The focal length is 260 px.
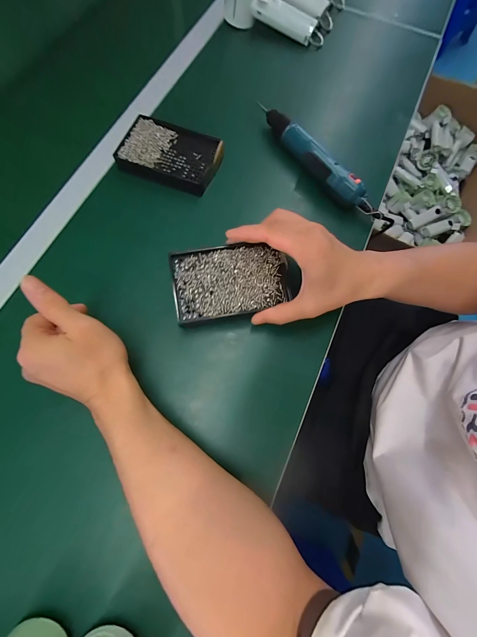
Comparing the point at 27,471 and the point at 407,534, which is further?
the point at 27,471

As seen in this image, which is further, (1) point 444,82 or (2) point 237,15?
(1) point 444,82

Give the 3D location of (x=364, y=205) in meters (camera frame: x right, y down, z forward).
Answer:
(0.174, -0.157, 0.353)

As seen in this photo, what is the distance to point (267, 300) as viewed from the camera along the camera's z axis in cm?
30.6

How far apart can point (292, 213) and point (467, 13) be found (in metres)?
2.544

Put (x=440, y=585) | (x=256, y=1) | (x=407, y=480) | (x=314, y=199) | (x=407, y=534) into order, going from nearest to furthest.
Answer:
(x=440, y=585) → (x=407, y=534) → (x=407, y=480) → (x=314, y=199) → (x=256, y=1)

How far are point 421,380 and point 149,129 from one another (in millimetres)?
518

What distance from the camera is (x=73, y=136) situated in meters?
1.158

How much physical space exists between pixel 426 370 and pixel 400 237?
0.794 m

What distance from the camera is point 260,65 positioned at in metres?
0.542

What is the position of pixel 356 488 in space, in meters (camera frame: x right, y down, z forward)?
(0.179, 0.257, 0.387)

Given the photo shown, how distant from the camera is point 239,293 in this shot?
303 millimetres

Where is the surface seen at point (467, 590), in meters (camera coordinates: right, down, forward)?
(0.139, 0.165, 0.155)

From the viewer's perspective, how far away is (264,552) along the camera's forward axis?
0.716ft

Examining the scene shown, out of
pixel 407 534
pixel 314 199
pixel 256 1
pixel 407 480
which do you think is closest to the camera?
pixel 407 534

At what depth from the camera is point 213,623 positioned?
18.8cm

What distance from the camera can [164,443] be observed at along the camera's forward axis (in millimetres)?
235

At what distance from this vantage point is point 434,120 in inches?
38.79

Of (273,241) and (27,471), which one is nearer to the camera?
(273,241)

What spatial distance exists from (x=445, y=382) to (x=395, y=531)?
17.8 cm

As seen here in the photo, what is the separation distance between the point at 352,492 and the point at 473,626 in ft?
0.843

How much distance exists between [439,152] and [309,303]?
3.803ft

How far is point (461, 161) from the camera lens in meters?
1.013
